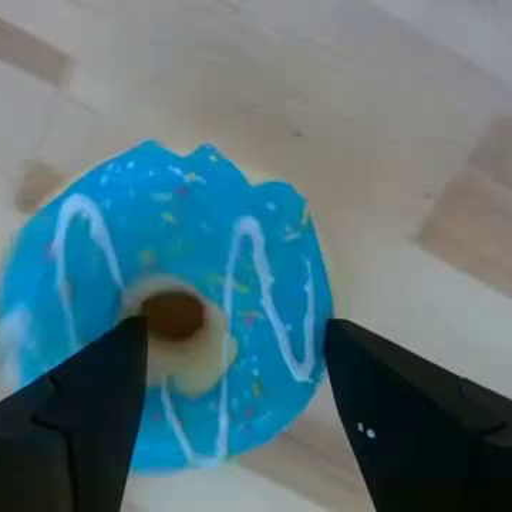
Q: Which horizontal and vertical shift centers the end effector on the blue-iced donut at (164, 214)?
A: 1.7 cm left and 2.9 cm up should do it.
